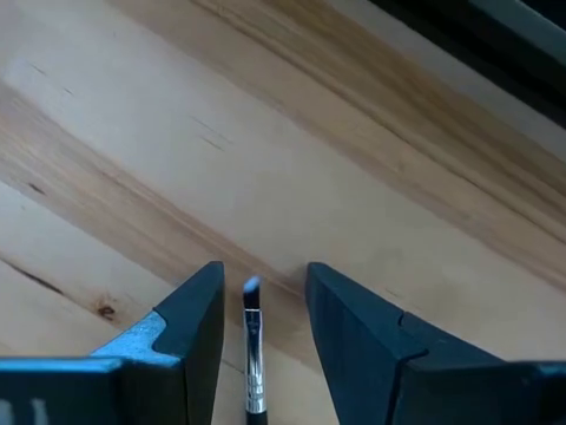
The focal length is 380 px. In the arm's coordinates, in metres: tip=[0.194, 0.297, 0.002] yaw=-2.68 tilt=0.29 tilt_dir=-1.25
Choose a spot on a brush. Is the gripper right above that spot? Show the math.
Brush: at (251, 291)
Going straight down, the gripper lands at: (273, 283)
Error right in the picture ≈ -0.006 m
Error up in the picture ≈ -0.001 m
Picture right, in the arm's axes = (cos(yaw), sin(yaw)) = (cos(-2.68), sin(-2.68)) = (-0.895, -0.445)
Picture up, in the arm's axes = (-sin(yaw), cos(yaw)) = (0.445, -0.895)
Move = error right × picture right + error up × picture up = -0.006 × (-0.895, -0.445) + (-0.001) × (0.445, -0.895) = (0.005, 0.004) m
New position = tip + move = (0.194, 0.297) + (0.005, 0.004) = (0.199, 0.301) m
Length of the move = √(0.005² + 0.004²) = 0.006 m
Lined up (within 0.02 m)? 0.006 < 0.02, so yes
